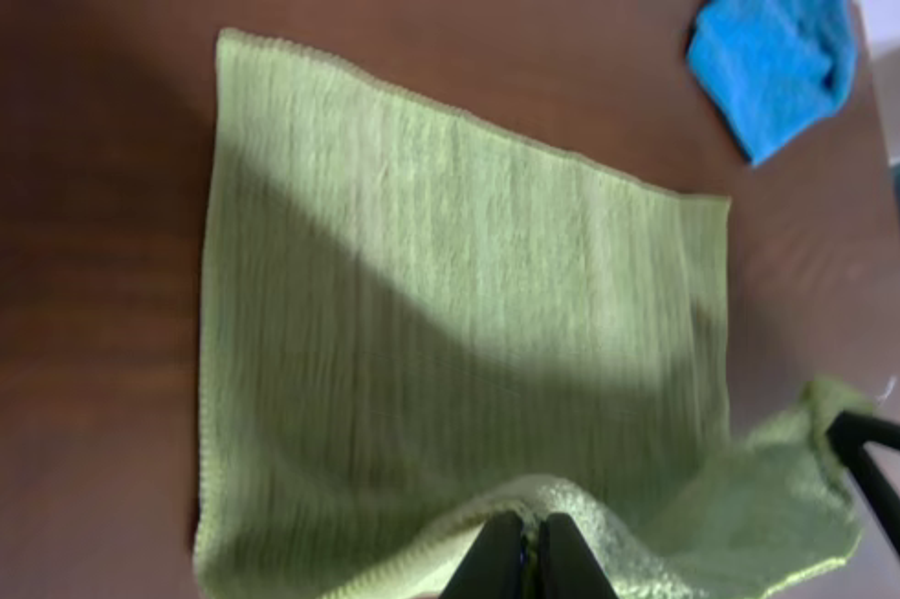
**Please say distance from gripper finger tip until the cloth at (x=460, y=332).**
~0.151 m.

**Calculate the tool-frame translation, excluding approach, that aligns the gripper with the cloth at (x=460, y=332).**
Left by 0.025 m / down by 0.034 m.

